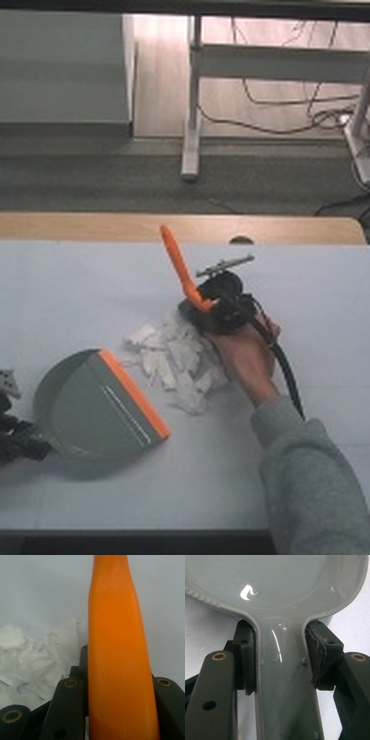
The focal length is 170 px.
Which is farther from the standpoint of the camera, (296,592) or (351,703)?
(296,592)

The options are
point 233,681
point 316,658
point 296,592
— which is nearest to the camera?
point 233,681

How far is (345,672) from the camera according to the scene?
75mm

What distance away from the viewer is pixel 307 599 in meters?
0.131

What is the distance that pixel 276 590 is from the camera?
12.8 centimetres

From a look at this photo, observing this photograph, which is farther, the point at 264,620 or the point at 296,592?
the point at 296,592

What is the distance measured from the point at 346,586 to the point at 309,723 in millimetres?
108

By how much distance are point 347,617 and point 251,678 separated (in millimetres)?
125

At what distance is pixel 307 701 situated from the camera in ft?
0.268

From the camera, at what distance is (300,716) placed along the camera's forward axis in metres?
0.078

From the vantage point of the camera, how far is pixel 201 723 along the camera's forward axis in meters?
0.046

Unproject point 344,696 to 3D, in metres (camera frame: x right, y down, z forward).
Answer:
(0.030, 0.022, 0.078)

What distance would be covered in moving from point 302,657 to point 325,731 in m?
0.080

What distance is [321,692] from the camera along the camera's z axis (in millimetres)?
141

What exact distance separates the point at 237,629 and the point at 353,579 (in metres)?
0.103

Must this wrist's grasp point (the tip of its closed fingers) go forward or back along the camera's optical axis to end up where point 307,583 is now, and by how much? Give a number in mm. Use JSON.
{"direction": "forward", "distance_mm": 31}

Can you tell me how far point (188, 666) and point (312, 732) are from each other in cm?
8.5

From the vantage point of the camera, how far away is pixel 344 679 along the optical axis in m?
0.078

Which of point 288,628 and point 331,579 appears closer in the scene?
point 288,628

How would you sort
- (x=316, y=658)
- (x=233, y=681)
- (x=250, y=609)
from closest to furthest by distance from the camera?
(x=233, y=681)
(x=316, y=658)
(x=250, y=609)

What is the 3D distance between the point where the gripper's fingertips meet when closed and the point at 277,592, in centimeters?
4.3

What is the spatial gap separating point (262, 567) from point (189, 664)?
91mm

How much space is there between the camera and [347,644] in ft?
0.525

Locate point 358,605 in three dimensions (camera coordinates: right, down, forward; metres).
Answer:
(0.083, -0.043, 0.175)

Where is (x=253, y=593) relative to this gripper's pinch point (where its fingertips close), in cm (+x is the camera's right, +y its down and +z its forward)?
(-1.6, -3.5, 1.3)

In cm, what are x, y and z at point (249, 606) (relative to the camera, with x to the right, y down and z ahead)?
(-2.0, -2.9, 11.6)

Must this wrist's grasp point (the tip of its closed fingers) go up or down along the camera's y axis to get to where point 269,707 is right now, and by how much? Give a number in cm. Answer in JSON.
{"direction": "down", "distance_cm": 3.3}
